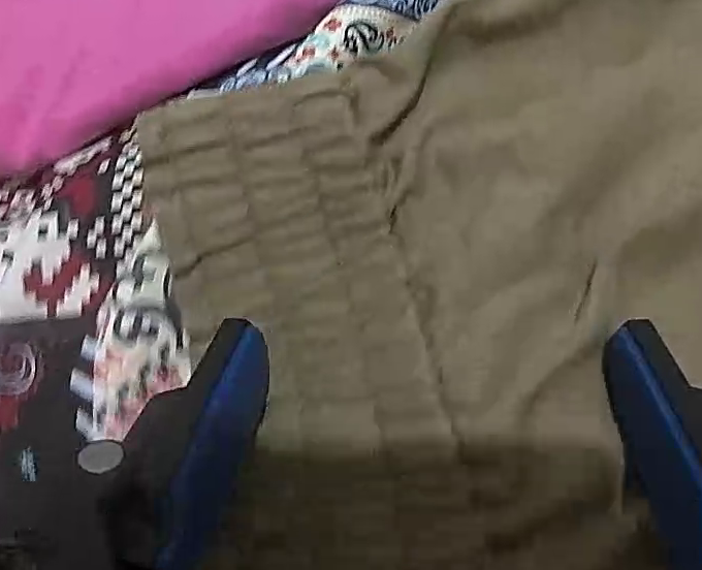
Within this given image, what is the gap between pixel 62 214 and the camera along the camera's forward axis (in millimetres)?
178

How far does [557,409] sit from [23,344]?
153mm

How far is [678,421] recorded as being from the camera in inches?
3.19

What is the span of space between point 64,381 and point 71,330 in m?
0.015

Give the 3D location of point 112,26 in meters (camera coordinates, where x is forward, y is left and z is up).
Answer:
(0.220, 0.096, 0.095)

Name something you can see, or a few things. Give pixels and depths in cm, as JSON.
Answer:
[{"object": "elastic waistband", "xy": [281, 210], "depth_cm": 12.8}, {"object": "folded pink garment", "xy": [74, 44], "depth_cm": 21.7}]

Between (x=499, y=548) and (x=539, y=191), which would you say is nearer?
(x=499, y=548)

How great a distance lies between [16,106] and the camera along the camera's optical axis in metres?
0.205

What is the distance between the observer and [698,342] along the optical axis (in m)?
0.123

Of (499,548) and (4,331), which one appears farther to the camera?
(4,331)

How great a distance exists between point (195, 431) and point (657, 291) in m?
0.098

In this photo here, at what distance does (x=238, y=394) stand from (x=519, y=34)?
11.8cm

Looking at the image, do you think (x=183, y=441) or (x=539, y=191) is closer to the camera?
(x=183, y=441)

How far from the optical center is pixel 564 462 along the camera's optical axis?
0.111m

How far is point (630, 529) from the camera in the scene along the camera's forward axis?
105mm

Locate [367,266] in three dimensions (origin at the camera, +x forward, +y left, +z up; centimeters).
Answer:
(12.4, -0.3, 0.4)

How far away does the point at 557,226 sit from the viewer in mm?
132

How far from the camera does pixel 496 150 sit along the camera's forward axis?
5.49 inches
